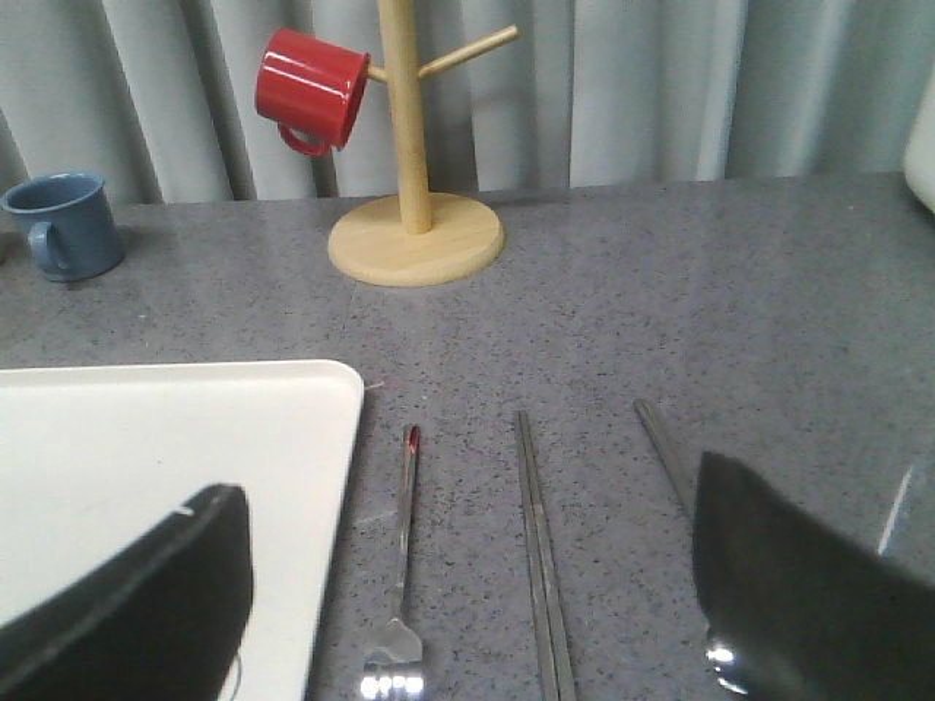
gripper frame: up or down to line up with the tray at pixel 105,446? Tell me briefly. Move down.
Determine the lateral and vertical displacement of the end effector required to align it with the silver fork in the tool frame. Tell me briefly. Jog 1.3 in left and 6.7 in down.
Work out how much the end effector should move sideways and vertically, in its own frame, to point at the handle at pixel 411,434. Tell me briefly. The gripper should go 1.4 in left and 5.2 in down.
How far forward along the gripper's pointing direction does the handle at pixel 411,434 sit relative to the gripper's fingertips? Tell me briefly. 10.8 in ahead.
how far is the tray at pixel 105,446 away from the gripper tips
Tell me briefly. The fingertips are 14.8 in from the tray.
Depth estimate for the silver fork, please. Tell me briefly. Close to 11.9 in.
